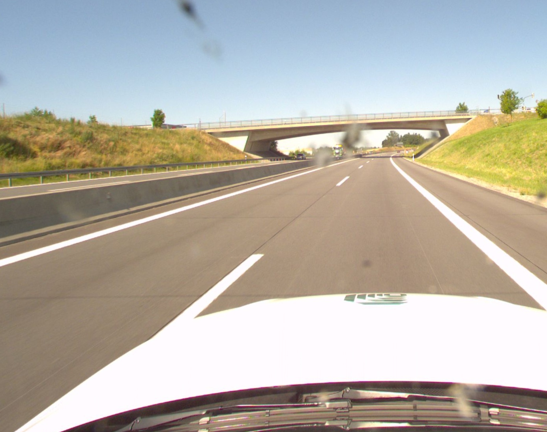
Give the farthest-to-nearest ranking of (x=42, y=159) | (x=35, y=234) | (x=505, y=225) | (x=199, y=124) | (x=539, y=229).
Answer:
(x=199, y=124) → (x=42, y=159) → (x=35, y=234) → (x=505, y=225) → (x=539, y=229)

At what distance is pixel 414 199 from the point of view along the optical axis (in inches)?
442

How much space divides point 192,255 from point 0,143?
3293 centimetres

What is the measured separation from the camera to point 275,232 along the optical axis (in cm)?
762

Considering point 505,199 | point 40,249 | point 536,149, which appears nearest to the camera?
point 40,249

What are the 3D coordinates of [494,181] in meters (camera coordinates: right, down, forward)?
(10.03, -1.36, 15.69)

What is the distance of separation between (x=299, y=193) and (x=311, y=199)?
2.07m

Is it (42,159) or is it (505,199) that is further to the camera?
(42,159)

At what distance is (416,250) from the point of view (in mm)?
5660

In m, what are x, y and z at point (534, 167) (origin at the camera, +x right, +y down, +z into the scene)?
(15.70, -2.61, 20.13)

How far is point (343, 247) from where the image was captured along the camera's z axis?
6.08 m

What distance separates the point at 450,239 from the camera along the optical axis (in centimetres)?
608

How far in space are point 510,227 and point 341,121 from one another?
73273mm

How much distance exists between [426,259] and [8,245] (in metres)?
7.00

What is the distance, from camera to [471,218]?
25.0 feet

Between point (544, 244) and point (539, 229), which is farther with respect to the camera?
point (539, 229)

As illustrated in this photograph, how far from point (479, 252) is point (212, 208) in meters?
7.68

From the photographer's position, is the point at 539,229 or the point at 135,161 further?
the point at 135,161

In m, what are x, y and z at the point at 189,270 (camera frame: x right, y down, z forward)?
(-0.99, 0.66, 5.59)

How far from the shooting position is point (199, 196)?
1469 centimetres

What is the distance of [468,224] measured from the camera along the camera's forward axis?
24.2 feet

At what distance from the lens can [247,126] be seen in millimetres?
79425

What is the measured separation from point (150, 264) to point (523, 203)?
9048 millimetres
